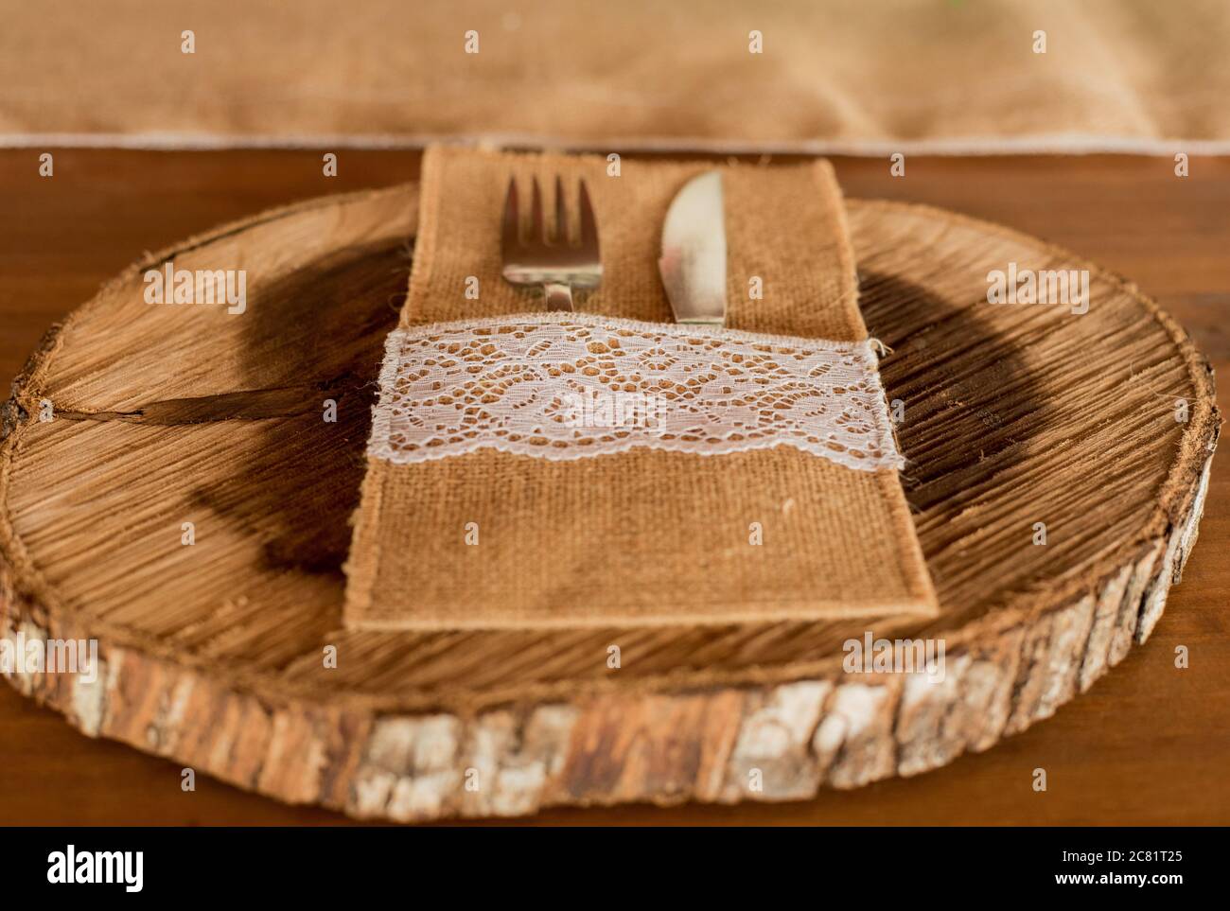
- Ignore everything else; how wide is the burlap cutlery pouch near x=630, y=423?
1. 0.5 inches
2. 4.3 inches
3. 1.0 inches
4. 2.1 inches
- 2. 4.3 inches
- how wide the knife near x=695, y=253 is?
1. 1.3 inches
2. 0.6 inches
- 2. 0.6 inches
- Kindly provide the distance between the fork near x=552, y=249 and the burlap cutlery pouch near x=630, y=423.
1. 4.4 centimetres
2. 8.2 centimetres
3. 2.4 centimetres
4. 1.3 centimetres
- 2. 8.2 centimetres
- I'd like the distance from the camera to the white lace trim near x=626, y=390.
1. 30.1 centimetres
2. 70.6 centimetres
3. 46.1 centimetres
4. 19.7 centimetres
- 3. 46.1 centimetres
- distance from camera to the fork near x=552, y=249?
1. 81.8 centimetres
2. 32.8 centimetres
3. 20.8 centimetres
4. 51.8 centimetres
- 4. 51.8 centimetres
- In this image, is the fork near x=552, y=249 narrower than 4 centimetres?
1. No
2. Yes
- 2. Yes
